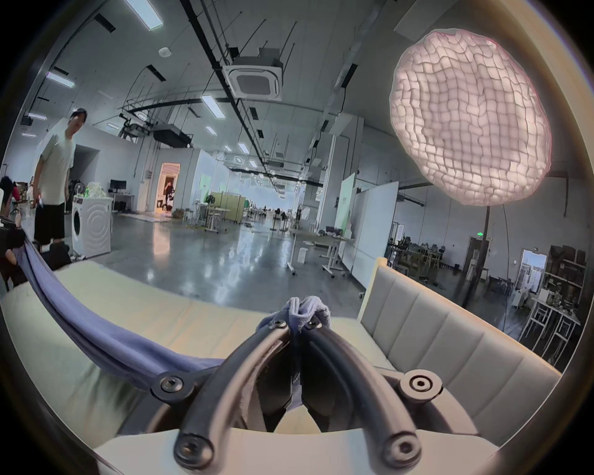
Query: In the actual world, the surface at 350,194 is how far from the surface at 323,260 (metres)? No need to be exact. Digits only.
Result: 1.7
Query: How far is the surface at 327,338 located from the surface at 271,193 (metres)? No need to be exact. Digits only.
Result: 7.3
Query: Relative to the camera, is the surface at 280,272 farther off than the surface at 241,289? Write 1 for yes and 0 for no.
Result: 1
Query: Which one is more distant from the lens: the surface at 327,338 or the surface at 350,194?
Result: surface at 350,194
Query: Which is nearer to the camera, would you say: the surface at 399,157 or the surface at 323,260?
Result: surface at 323,260
